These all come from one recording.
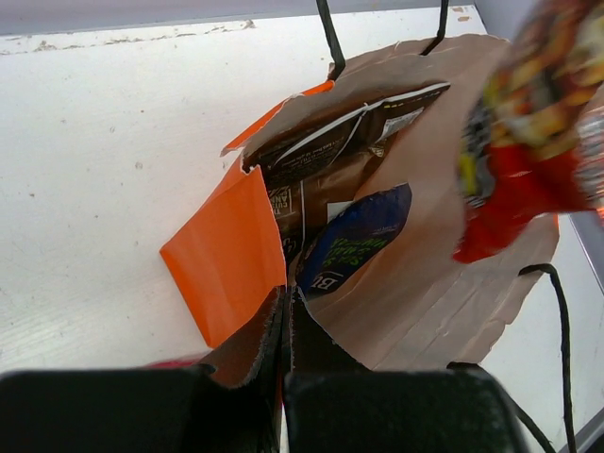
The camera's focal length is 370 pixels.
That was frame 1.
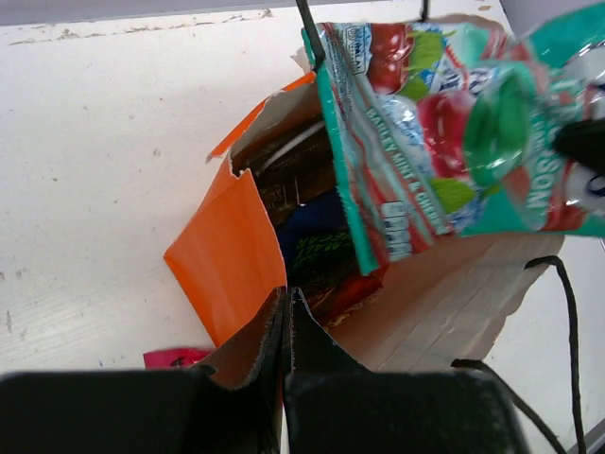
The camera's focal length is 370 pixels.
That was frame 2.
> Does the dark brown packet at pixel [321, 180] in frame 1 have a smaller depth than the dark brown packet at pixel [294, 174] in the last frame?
no
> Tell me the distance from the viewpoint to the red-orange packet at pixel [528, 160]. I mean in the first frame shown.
roughly 11.1 centimetres
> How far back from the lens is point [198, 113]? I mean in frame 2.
roughly 41.6 centimetres
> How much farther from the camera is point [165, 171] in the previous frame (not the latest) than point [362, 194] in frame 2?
20.9 centimetres
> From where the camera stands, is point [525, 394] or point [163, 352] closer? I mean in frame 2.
point [163, 352]
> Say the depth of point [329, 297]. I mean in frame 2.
roughly 26.1 centimetres
